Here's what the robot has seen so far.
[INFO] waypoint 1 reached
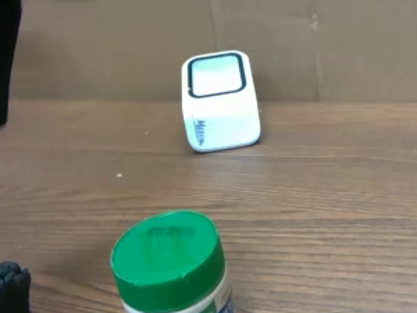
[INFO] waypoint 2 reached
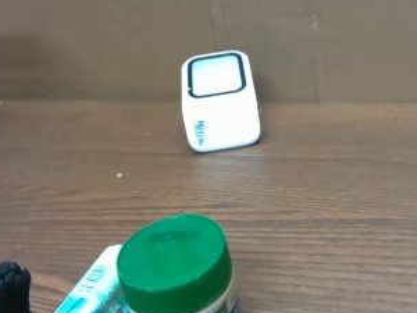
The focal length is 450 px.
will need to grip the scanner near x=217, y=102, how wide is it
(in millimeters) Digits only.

92

